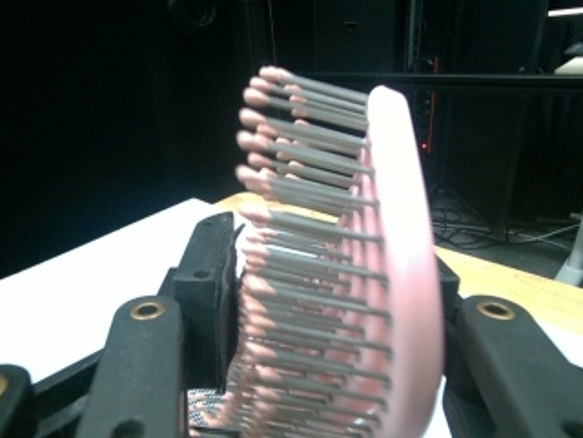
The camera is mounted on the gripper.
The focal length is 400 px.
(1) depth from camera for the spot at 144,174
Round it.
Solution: Roughly 123 centimeters
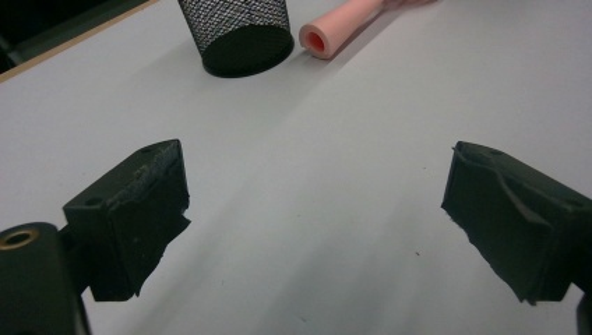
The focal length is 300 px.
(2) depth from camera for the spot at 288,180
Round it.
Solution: Roughly 16 centimeters
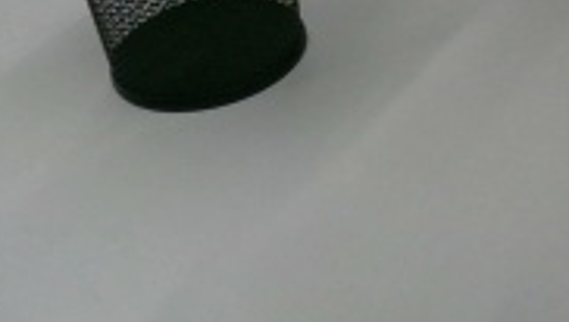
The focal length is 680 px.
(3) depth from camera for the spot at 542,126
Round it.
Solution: Roughly 22 centimeters
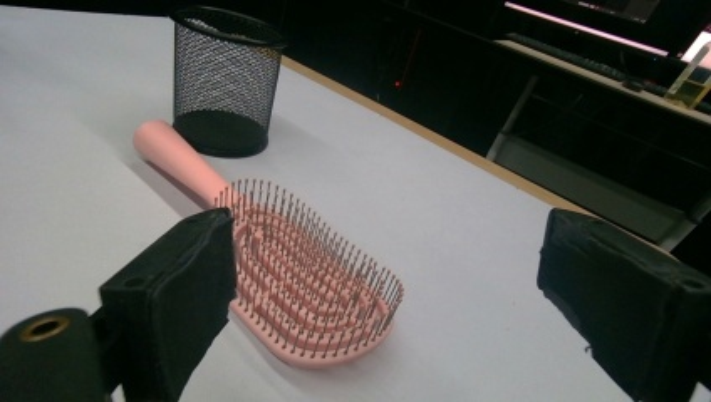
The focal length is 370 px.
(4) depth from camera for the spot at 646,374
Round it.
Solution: Roughly 6 centimeters
